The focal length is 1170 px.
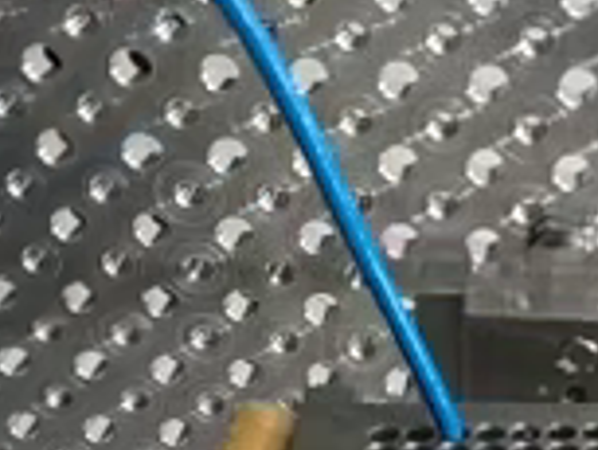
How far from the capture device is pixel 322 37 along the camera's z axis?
0.260 metres

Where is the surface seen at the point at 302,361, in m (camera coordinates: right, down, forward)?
(0.001, 0.034, 0.297)

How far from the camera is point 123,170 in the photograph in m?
0.284

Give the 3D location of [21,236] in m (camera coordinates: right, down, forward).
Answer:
(-0.066, 0.003, 0.298)

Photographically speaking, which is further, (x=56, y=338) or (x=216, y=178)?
(x=56, y=338)

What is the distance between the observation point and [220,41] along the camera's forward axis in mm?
266

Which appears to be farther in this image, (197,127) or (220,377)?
(220,377)

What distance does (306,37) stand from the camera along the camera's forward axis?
0.261 meters

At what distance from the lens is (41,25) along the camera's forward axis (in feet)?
0.894

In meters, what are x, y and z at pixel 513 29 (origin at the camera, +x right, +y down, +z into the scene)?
(0.046, -0.042, 0.251)

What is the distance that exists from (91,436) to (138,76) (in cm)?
10.3

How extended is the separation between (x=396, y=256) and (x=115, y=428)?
0.094 m

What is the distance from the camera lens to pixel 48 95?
28.0cm

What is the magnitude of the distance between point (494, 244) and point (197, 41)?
8.1 cm

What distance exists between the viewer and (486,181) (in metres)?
0.268

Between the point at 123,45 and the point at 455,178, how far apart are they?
79 millimetres

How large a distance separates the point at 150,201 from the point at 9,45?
46 millimetres

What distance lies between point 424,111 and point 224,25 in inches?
1.85

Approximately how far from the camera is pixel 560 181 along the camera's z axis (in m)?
0.265

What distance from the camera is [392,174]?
0.271 meters
